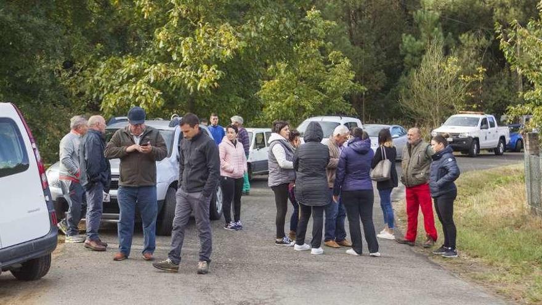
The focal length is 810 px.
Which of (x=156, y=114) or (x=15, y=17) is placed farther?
(x=156, y=114)

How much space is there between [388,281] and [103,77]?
12.2 meters

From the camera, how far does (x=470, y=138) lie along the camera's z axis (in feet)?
112

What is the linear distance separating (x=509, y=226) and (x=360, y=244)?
428 cm

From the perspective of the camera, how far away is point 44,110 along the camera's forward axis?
17.7 m

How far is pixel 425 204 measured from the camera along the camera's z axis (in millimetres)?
11805

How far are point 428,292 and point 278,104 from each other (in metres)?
25.8

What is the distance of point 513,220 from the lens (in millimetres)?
14578

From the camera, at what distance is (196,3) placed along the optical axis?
746 inches

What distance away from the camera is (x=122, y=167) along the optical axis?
32.5 feet

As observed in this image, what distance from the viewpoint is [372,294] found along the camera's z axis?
8.41 metres

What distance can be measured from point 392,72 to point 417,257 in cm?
4268

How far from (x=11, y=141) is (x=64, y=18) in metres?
12.4

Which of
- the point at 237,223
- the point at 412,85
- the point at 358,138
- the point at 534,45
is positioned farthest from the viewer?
the point at 412,85

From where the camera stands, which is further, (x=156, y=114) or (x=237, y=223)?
(x=156, y=114)

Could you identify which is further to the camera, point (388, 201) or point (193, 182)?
point (388, 201)

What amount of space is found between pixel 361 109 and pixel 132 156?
43.4 meters

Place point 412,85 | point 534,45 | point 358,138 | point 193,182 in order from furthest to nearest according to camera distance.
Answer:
1. point 412,85
2. point 534,45
3. point 358,138
4. point 193,182

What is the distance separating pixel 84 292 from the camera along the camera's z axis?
26.8 ft

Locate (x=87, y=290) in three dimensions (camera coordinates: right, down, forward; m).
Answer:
(-1.88, 1.42, 8.29)

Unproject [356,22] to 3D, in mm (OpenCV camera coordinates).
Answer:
(5489, -8302, 51531)

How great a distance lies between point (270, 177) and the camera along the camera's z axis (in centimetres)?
1170

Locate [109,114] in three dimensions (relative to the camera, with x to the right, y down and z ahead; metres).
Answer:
(-3.88, -0.92, 19.42)
